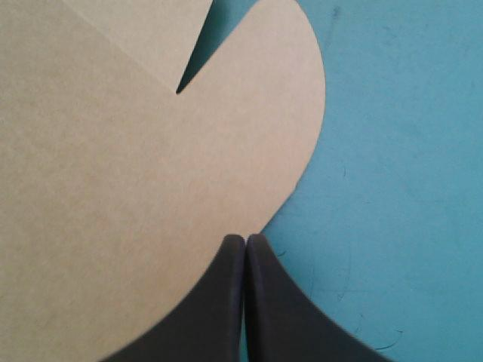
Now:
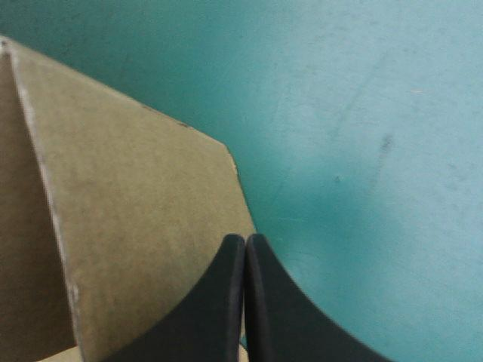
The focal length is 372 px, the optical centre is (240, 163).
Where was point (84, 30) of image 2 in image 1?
out of view
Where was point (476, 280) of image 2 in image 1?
[413, 112]
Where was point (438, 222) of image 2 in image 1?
[380, 71]
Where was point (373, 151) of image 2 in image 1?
[326, 19]
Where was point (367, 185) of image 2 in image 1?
[322, 46]
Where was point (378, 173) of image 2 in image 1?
[330, 36]
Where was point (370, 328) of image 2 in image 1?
[332, 163]
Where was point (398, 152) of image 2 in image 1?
[344, 20]
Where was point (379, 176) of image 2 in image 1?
[332, 39]
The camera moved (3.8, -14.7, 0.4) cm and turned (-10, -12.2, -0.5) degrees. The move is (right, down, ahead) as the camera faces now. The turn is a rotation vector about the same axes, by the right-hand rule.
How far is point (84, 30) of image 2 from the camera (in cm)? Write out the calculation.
In image 1: out of view, so can't triangulate
Depth by eye ≈ 29.2 cm
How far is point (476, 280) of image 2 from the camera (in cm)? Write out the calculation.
In image 1: (413, 112)
Lens distortion: small
Corrected for the turn = (413, 112) rotated by (10, 12.2, 0.5) degrees = (534, 33)
Shift in y = 33 - 280 = -247 px
Pixels from centre = 33 - 163 = -130 px
Depth = (focal length · move down - pixels from centre · move ahead) / shift = (372 · (-14.7) - (-130) · 0.4) / (-247) = (-5468.4 - (-52)) / (-247) = -5416.4 / (-247) = 21.9 cm
